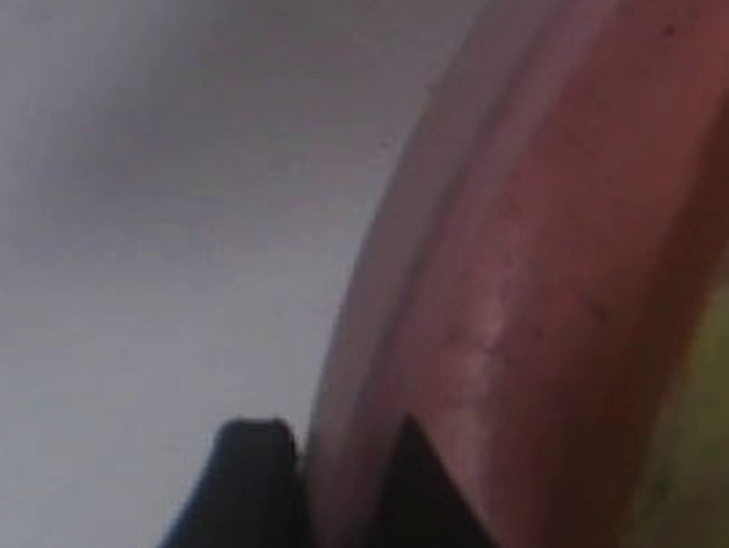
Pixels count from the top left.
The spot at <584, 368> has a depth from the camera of 13.5cm.
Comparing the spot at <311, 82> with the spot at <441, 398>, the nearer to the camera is the spot at <441, 398>.
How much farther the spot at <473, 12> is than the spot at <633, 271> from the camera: 10.6cm.
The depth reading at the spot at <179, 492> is 25.2cm.
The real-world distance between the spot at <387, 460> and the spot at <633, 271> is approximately 3.8cm.
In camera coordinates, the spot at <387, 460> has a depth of 10.8cm.
